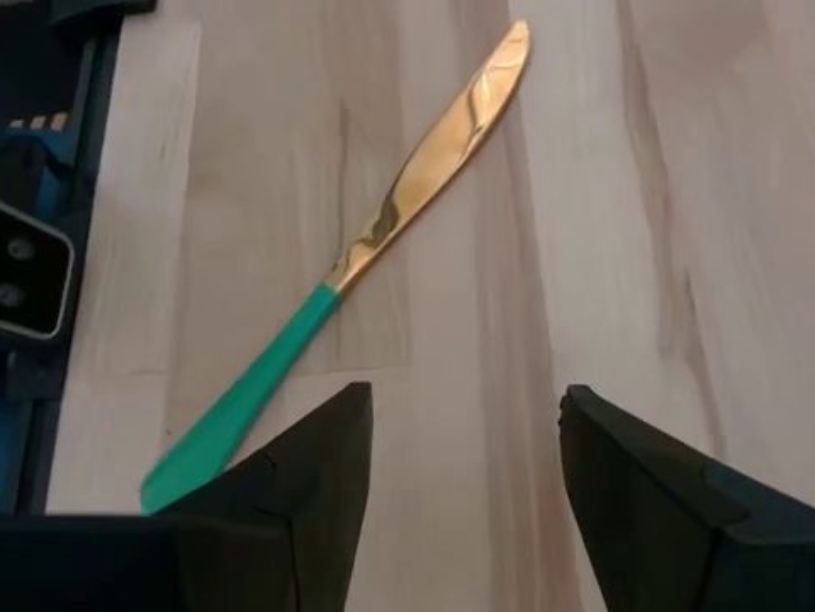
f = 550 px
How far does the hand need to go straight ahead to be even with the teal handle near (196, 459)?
Roughly 6.6 centimeters ahead of the tips.
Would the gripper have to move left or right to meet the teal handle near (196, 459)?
Left for the teal handle near (196, 459).
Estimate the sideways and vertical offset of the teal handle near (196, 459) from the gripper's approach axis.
The gripper should go 8.8 centimeters to the left and 6.2 centimeters down.
